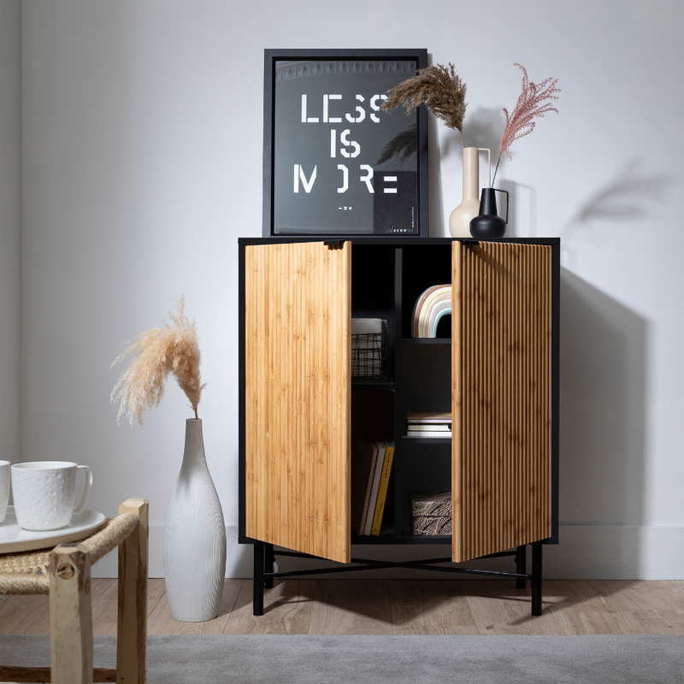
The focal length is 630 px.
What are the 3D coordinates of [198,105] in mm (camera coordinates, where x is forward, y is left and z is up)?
(2418, 553, 914)

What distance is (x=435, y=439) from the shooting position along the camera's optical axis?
79.6 inches

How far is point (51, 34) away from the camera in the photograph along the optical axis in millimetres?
2400

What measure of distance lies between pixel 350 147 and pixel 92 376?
133 centimetres

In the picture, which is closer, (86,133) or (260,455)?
(260,455)

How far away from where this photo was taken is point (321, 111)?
2373mm

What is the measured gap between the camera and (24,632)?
192cm

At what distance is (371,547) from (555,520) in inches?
28.6

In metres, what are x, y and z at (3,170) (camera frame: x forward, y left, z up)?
(2.29, 1.24, 0.63)

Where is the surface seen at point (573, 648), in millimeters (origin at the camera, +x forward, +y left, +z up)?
(1808, -668, -886)

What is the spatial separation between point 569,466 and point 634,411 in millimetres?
330

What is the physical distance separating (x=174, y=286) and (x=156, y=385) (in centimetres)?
66

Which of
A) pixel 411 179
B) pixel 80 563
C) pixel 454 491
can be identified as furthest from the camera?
pixel 411 179

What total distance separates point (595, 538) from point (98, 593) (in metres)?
1.87

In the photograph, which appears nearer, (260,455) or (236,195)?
(260,455)

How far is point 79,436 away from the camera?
8.00ft

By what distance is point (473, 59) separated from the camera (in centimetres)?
240

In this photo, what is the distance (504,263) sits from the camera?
76.2 inches

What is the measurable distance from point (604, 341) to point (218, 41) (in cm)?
189

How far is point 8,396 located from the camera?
234cm

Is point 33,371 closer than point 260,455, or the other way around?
point 260,455

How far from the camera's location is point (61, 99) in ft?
7.91

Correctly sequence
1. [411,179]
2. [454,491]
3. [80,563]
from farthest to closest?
[411,179]
[454,491]
[80,563]
